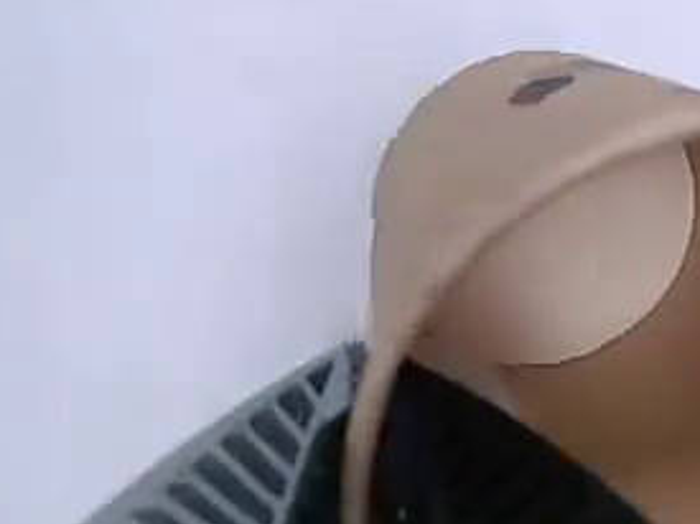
The estimated depth of the point at <238, 197> from the camera is 0.347 m.
The photo places the point at <110, 283> at a depth of 0.386 m.
The real-world distance between the point at <693, 237> and the point at <553, 510> is approximately 0.114 m.
Out of the point at <553, 510> and the point at <64, 275>, the one further from the camera is the point at <64, 275>.
From the viewpoint of this photo, the point at <693, 237> is 0.208 m away.
The straight-line distance between the point at <67, 298> and the point at <238, 197> is 0.088 m.
